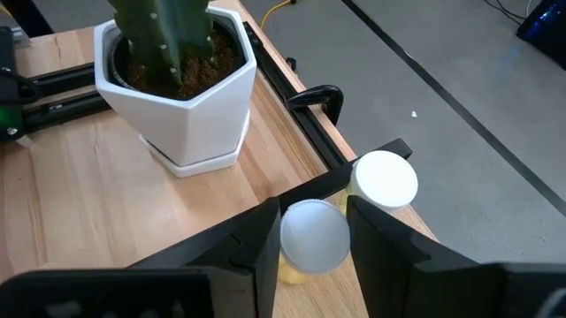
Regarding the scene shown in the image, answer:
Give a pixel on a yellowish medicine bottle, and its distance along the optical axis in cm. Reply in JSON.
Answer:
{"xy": [313, 235], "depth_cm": 10.0}

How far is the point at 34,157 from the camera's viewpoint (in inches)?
13.03

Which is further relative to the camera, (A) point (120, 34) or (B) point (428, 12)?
(B) point (428, 12)

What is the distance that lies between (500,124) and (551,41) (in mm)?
828

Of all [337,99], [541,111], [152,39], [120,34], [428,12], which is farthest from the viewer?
[428,12]

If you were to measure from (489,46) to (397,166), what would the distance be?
2.34 meters

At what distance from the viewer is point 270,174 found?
0.35 metres

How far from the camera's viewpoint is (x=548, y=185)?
138.2 cm

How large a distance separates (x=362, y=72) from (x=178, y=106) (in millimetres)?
1603

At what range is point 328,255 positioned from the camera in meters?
0.10

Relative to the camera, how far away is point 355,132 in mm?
1444

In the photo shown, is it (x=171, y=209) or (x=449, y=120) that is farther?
(x=449, y=120)

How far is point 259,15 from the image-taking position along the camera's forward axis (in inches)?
73.59

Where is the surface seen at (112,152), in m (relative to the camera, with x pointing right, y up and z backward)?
(-0.213, 0.008, -0.344)

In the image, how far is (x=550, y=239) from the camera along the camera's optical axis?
4.074 feet

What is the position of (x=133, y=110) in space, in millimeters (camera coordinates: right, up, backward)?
(-130, 40, -238)

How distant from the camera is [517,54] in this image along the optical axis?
1.90 meters

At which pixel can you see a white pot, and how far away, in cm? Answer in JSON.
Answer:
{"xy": [177, 88], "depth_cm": 24.7}

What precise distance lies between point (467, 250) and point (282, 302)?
1.19 m
